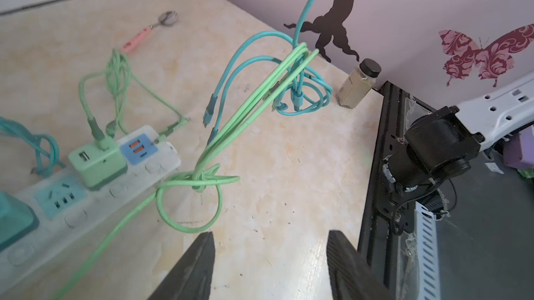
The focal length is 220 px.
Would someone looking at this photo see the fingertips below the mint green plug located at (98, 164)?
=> Yes
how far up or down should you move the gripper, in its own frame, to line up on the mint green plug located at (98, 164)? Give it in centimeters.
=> down by 5
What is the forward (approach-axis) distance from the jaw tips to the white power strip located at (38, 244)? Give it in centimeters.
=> 7
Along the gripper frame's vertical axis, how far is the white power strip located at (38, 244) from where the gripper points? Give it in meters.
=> down by 0.10
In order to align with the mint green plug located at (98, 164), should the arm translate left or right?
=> left
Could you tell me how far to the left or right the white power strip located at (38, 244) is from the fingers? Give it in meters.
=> left by 0.21
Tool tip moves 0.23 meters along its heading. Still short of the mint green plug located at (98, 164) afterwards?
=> No
